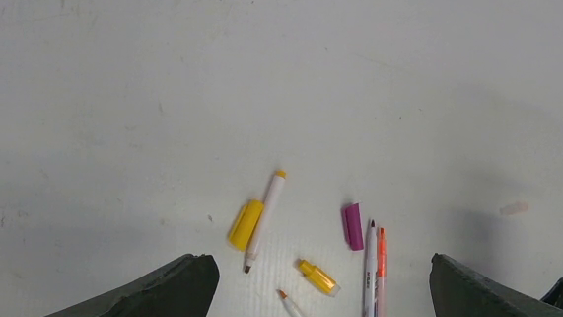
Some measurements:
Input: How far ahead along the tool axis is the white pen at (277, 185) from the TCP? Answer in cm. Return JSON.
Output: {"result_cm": 14.2}
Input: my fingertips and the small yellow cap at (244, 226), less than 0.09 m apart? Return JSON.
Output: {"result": false}
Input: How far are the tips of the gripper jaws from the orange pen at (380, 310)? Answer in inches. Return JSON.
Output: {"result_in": 8.6}
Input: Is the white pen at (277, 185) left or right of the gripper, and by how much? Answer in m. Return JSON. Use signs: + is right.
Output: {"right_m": -0.034}
